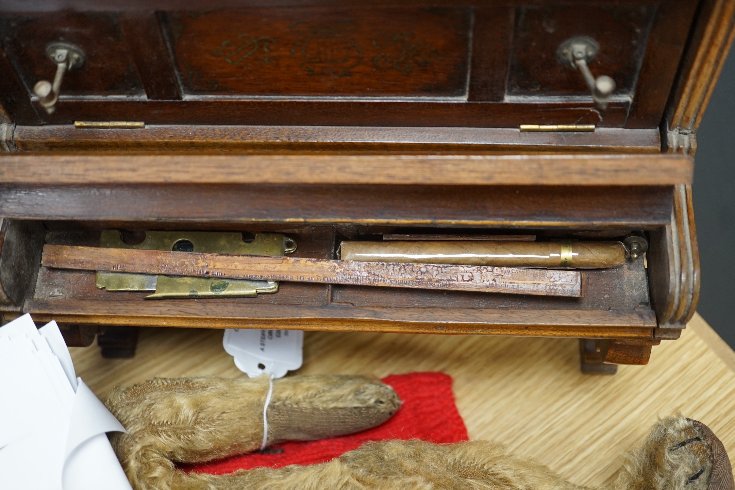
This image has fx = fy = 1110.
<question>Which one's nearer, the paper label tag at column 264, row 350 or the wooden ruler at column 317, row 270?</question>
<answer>wooden ruler</answer>
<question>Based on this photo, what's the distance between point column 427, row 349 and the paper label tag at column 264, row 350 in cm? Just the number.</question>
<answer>9.5</answer>
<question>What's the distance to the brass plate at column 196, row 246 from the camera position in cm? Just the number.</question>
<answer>54.3</answer>
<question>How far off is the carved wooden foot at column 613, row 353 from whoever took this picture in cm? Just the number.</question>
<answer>54.4</answer>
